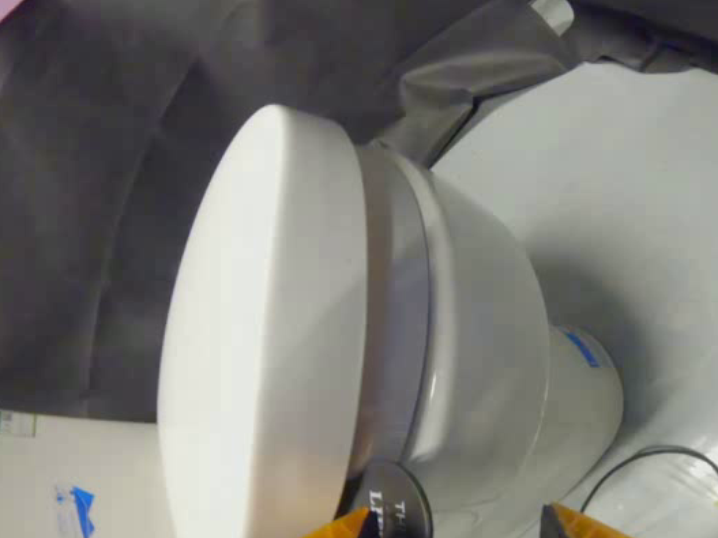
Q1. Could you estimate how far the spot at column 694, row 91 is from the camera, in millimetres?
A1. 449

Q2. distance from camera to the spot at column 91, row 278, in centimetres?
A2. 87.5

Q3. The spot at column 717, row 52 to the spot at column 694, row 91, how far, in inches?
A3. 3.8

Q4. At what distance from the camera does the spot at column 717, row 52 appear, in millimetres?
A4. 363

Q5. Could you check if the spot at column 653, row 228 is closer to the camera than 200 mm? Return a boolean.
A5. false

